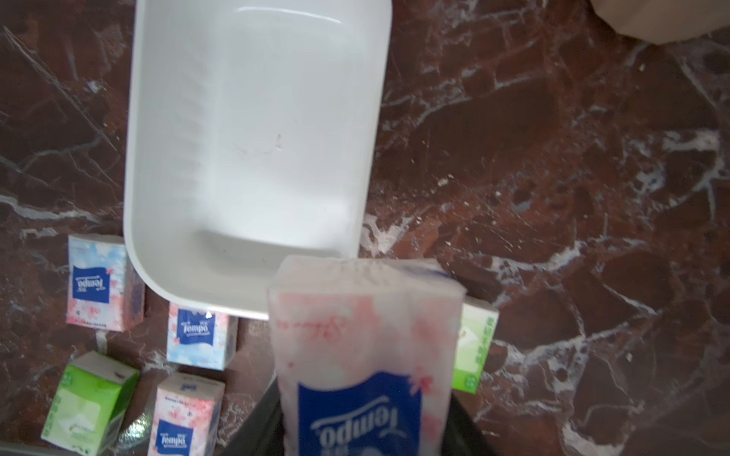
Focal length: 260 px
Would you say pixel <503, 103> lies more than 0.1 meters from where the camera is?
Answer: Yes
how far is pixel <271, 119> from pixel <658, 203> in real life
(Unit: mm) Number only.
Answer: 364
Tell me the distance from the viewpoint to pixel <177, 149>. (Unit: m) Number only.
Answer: 0.205
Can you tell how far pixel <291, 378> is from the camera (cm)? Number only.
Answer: 6.1
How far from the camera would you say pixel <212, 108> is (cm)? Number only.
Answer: 22.7
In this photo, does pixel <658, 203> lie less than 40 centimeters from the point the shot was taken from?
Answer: Yes
